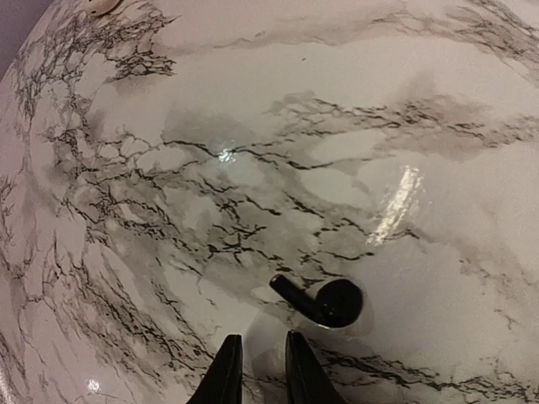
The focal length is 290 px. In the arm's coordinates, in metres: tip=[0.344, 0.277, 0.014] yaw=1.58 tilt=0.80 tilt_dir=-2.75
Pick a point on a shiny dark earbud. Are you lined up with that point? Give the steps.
Shiny dark earbud: at (335, 307)
Spot straight below the gripper: (270, 343)
Error right in the picture: about 0.024 m
Error up in the picture: about 0.015 m
Picture right, in the arm's axes = (cos(yaw), sin(yaw)) = (cos(1.58), sin(1.58)) = (-0.009, 1.000)
Picture up, in the arm's axes = (-sin(yaw), cos(yaw)) = (-1.000, -0.009)
Move = error right * picture right + error up * picture up = 0.024 * (-0.009, 1.000) + 0.015 * (-1.000, -0.009) = (-0.015, 0.024) m
Goal = tip + move = (0.344, 0.277) + (-0.015, 0.024) = (0.329, 0.301) m
Distance to move = sqrt((-0.015)^2 + 0.024^2) = 0.028 m
Lined up (within 0.02 m)? 0.028 >= 0.02, so no
